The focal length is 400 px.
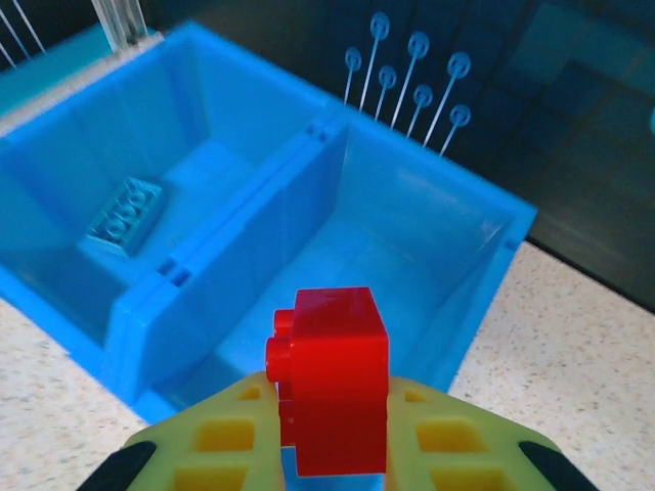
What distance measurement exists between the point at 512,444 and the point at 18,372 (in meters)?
0.340

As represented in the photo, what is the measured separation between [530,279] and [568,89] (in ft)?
0.548

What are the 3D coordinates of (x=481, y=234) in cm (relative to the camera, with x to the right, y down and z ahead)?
(10.9, -1.1, 28.6)

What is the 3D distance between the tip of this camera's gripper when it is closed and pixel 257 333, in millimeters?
229

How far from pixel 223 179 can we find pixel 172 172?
4.9 cm

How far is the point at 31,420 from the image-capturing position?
0.270 m

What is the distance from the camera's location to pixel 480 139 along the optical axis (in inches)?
13.72

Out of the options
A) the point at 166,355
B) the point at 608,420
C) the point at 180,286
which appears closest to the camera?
the point at 180,286

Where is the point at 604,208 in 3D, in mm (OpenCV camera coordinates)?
(226, -34, 326)

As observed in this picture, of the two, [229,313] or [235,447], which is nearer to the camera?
[235,447]

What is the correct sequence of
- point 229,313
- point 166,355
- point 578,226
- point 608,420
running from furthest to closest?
point 578,226 → point 608,420 → point 229,313 → point 166,355

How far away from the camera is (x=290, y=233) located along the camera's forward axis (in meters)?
0.307

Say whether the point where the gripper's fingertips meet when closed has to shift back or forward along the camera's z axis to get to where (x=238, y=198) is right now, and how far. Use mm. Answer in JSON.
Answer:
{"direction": "forward", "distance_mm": 150}

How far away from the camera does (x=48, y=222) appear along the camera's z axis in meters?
0.299

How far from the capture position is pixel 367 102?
38.9cm

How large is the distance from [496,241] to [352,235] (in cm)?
13.6

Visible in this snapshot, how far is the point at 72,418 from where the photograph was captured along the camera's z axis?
0.896ft

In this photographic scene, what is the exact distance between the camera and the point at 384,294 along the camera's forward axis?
34.1 cm

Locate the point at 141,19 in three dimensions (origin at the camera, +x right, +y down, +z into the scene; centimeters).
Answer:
(-23.7, -29.0, 50.1)

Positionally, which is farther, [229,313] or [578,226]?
[578,226]

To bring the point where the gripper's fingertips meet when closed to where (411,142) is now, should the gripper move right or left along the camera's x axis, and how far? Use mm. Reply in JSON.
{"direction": "right", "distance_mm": 57}

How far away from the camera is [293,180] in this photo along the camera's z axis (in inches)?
10.14

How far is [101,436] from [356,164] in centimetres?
26.5

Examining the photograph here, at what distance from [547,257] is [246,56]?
1.064 feet

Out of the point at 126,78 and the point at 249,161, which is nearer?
the point at 126,78

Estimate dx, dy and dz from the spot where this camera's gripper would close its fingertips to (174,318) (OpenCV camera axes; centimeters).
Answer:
(-8.6, 0.3, 12.7)

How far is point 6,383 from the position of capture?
28.0 cm
